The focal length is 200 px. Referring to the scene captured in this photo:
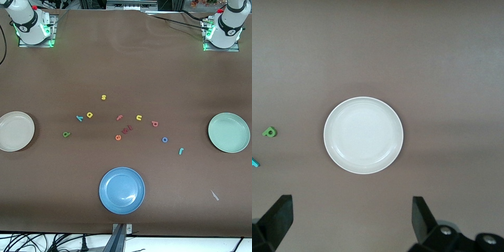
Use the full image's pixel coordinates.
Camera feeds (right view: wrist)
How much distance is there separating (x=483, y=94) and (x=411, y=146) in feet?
0.729

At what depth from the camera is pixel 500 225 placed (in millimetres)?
586

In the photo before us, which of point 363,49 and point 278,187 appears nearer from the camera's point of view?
point 363,49

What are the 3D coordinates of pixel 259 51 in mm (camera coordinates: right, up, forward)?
(-293, 183, 482)

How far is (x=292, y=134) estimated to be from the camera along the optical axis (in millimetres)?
522

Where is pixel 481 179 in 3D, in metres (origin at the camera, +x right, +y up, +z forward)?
(0.280, -0.146, 0.561)

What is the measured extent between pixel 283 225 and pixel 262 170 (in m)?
0.484

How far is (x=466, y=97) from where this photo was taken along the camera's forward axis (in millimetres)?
520

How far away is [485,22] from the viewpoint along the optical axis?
1.609 ft

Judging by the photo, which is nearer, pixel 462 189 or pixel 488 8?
pixel 488 8

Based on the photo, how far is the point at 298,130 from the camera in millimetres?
521

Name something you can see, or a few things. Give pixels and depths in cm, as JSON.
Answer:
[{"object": "olive-green letter", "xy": [270, 131], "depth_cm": 51.8}, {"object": "empty beige plate", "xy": [363, 134], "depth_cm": 52.4}]

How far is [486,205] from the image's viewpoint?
575 mm

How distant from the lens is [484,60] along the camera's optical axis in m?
0.506

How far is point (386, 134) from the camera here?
0.526 m

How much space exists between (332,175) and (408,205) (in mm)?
227

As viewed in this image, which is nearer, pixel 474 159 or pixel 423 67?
pixel 423 67
